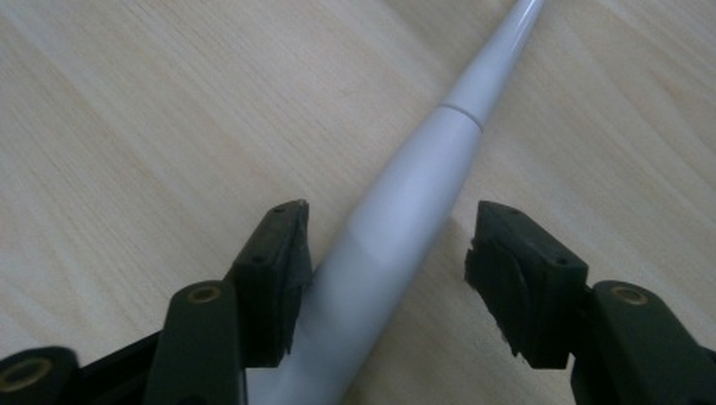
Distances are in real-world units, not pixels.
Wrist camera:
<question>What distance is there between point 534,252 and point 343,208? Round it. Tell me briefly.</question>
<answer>It comes to 6 centimetres.</answer>
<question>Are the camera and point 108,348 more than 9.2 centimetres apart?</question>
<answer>yes</answer>
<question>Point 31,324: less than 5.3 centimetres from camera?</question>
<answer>no</answer>
